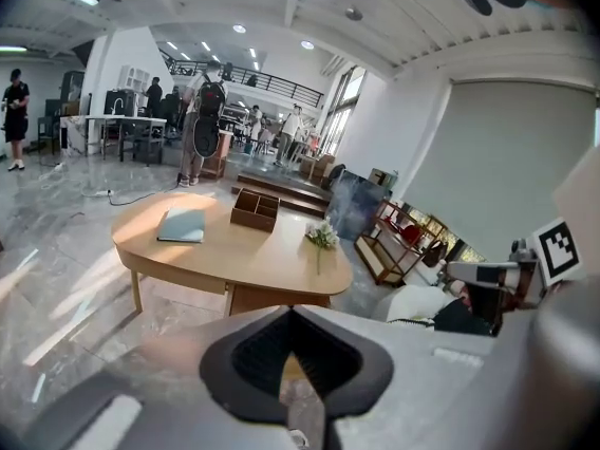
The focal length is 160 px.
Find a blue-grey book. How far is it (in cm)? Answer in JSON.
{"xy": [182, 226], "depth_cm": 50.8}
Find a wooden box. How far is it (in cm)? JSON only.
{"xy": [256, 210], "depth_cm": 65.5}
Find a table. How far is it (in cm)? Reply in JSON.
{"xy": [228, 250], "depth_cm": 50.6}
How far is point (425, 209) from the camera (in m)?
1.368
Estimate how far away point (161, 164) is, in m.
2.231
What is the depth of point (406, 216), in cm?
130.4
